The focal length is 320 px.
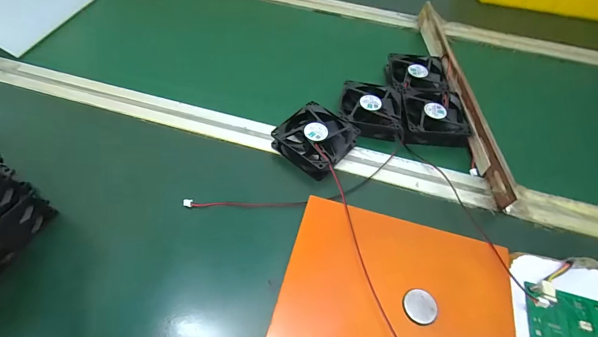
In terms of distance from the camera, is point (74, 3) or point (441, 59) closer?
point (441, 59)

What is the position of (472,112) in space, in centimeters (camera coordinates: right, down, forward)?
(22.7, -7.4, 41.7)

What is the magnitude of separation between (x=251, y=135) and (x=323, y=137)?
0.319 feet

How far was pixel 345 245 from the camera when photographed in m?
0.299

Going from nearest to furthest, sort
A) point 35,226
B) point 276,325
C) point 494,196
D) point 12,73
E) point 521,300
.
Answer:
point 276,325 → point 521,300 → point 35,226 → point 494,196 → point 12,73

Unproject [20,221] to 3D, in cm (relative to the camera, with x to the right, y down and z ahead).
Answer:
(-25.8, 4.9, 29.5)

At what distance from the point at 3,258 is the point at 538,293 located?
0.491m

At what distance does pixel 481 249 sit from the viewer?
30.5 cm

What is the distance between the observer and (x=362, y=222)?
0.319 m

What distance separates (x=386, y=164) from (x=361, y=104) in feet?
0.293

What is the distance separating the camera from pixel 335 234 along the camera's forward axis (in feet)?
1.007

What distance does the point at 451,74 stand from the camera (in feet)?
1.514

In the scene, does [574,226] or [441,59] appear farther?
[441,59]

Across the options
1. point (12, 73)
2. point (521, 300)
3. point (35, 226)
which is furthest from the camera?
point (12, 73)

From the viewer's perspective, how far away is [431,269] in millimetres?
297

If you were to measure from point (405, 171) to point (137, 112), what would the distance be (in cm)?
35.6

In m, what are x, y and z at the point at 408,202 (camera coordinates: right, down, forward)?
(0.136, 0.042, 0.396)

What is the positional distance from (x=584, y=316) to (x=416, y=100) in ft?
0.960

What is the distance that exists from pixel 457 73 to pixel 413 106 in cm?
7.9

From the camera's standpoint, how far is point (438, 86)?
460 mm

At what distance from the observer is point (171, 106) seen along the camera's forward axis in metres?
0.433

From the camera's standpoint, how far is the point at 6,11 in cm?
48.2

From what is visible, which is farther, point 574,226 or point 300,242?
point 574,226
